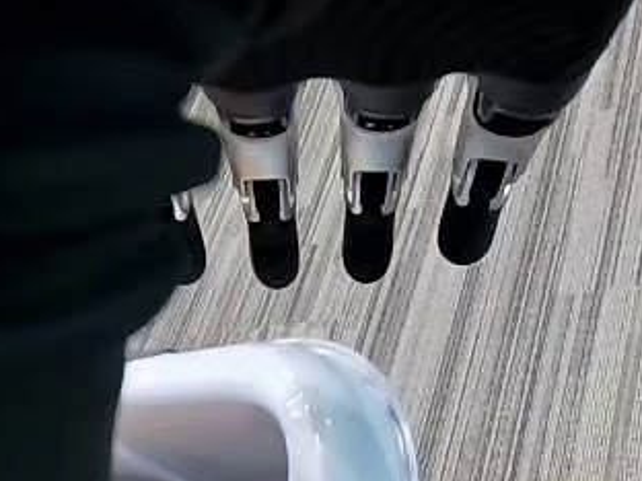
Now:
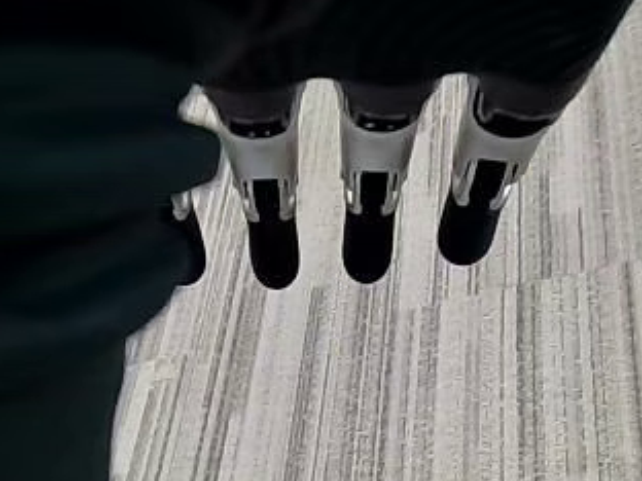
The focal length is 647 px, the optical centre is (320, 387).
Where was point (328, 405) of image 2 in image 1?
[471, 383]
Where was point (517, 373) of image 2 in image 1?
out of view
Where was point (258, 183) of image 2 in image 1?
on the gripper
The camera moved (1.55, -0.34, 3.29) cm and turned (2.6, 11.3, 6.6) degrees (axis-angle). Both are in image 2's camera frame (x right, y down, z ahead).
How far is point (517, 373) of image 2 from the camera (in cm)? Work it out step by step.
Same point in image 1: out of view, so can't triangulate
Depth by eye ≈ 58.9 cm
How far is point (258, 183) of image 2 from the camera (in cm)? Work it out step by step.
Same point in image 1: it moves with the camera, so can't triangulate
Depth by eye ≈ 16.0 cm
